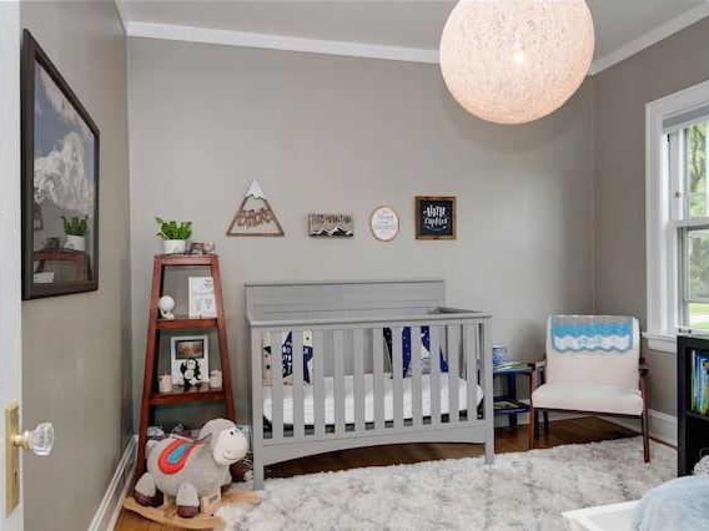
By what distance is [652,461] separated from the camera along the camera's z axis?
9.96ft

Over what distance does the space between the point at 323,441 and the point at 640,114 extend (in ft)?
9.54

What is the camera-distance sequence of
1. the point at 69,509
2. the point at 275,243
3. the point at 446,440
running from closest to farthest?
the point at 69,509, the point at 446,440, the point at 275,243

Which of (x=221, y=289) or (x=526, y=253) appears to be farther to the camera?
(x=526, y=253)

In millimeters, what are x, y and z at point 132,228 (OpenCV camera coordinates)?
(-1327, -220, 3324)

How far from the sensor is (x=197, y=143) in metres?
3.43

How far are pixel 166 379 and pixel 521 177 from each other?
273 centimetres

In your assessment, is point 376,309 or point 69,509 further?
point 376,309

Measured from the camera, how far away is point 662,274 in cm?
347

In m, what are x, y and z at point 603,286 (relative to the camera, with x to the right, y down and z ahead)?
(1.81, 0.15, 3.98)

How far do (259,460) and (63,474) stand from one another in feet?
3.74

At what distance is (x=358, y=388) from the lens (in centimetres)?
286

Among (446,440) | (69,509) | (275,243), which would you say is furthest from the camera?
(275,243)

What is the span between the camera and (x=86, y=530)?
6.71ft

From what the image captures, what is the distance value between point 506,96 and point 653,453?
231 cm

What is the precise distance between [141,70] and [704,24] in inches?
130

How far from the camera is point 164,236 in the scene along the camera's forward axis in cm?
307

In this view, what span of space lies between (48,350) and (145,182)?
1947mm

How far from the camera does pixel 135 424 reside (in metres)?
3.34

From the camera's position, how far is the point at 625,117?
3.75m

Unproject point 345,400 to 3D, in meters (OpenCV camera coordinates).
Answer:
(-0.05, 0.71, 2.89)

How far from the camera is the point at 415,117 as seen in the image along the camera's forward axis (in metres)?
3.78

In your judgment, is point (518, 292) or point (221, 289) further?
point (518, 292)
